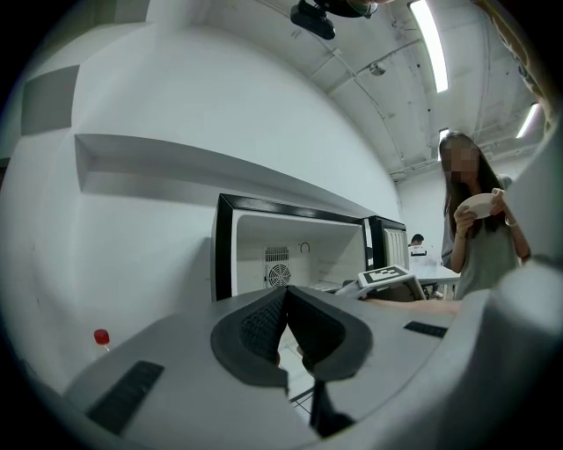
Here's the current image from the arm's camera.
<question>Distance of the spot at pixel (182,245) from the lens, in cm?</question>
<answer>40.6 centimetres</answer>
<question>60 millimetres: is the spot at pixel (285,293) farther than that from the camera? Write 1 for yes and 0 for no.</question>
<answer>1</answer>
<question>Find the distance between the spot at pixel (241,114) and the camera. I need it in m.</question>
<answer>0.468 metres</answer>
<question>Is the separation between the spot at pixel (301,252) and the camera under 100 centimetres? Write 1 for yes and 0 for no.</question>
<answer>1</answer>
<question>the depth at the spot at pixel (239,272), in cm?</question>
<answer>36.6 centimetres</answer>
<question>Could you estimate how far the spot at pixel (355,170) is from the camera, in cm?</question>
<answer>111.7 centimetres</answer>
